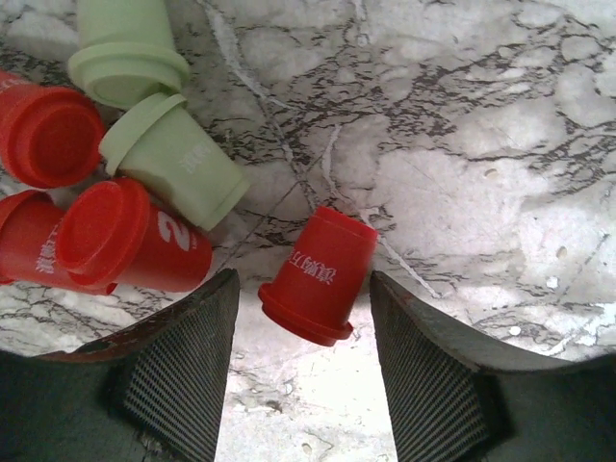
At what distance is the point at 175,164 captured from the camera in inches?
4.68

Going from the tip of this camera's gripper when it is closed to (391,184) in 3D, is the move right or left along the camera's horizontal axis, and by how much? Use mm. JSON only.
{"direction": "right", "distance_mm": 38}

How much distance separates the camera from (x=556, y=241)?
5.65 inches

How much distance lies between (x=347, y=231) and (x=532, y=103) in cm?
8.2

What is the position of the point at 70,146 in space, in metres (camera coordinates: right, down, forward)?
(-0.082, -0.030, 0.129)

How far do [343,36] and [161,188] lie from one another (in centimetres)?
8.3

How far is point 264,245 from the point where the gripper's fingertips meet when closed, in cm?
1.7

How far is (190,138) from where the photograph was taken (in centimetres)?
12.1

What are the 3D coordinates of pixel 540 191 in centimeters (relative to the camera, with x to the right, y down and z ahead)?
(8.7, -1.6, 14.0)

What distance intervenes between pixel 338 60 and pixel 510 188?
0.08 metres

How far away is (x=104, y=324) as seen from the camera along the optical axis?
0.17 m

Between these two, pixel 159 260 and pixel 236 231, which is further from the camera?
pixel 236 231

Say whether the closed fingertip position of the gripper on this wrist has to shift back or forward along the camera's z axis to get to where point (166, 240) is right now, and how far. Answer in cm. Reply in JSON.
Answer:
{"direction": "back", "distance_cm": 3.0}

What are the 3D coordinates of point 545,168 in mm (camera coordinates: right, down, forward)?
(88, -24, 139)

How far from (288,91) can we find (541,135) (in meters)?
0.09

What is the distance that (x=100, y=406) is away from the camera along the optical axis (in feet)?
0.18

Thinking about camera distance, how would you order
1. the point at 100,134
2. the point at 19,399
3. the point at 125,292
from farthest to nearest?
the point at 125,292 > the point at 100,134 > the point at 19,399

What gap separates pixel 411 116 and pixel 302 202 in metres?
0.05

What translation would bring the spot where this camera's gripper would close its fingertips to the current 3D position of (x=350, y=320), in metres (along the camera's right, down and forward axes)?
(0.024, 0.018, 0.006)

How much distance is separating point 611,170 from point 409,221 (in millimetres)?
75

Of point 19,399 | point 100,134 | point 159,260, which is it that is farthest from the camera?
point 100,134

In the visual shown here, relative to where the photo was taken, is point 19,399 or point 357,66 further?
point 357,66

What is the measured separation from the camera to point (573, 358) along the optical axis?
0.499 feet

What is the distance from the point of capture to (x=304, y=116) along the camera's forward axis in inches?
5.56

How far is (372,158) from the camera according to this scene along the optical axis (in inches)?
5.61

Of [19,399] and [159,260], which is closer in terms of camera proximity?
[19,399]

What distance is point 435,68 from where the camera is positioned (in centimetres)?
13.4
